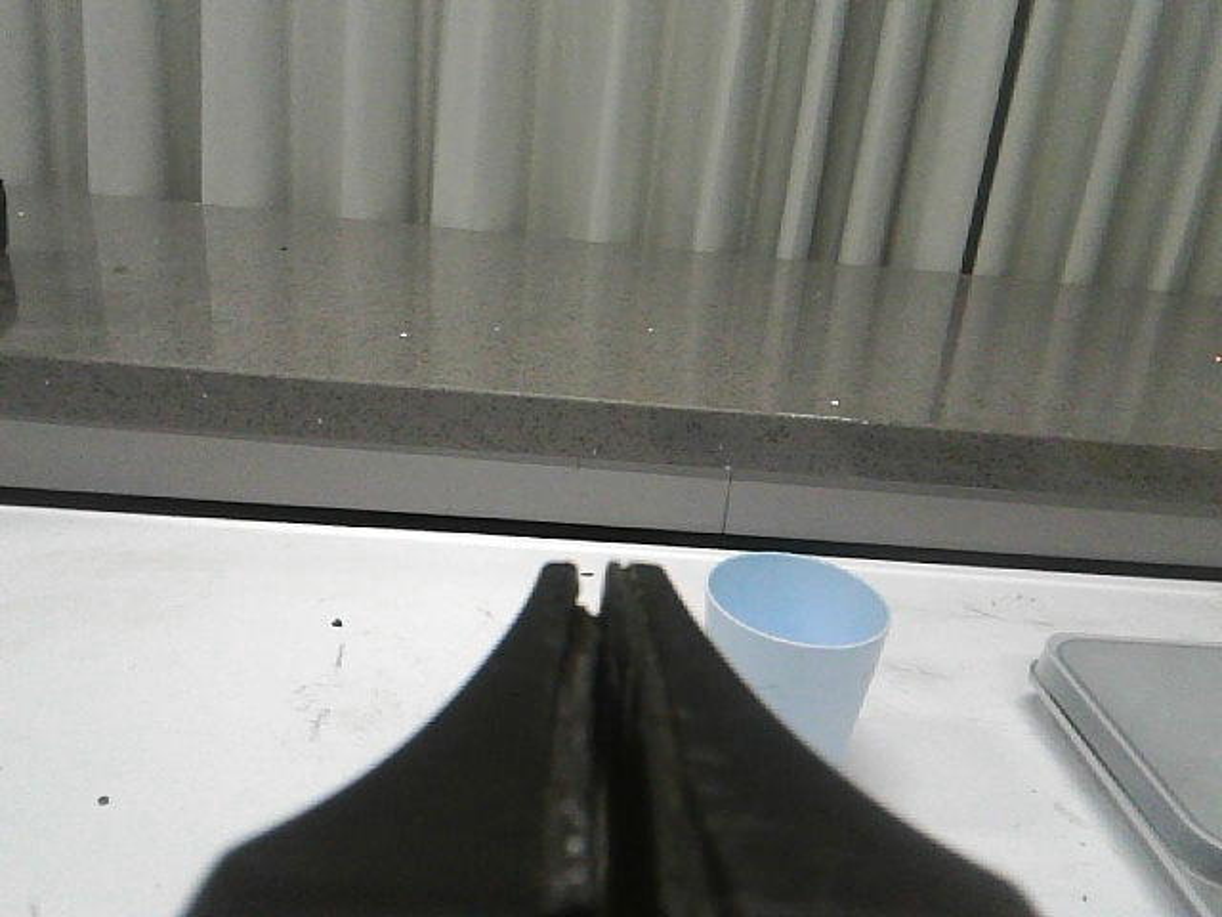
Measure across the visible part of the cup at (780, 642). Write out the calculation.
Real span ≈ 7.0 cm
Edge pixels: (705, 614), (872, 677)
Apparent span = √((872 − 705)² + (677 − 614)²) = 178 px
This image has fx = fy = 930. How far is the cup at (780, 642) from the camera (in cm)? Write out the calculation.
Distance = focal length × real span / apparent span = 930 × 7.0 / 178 = 36.6 cm
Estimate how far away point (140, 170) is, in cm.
112.5
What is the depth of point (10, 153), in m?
1.112
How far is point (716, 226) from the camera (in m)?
1.169
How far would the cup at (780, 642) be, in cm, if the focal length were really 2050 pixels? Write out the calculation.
Distance = focal length × real span / apparent span = 2050 × 7.0 / 178 = 80.6 cm
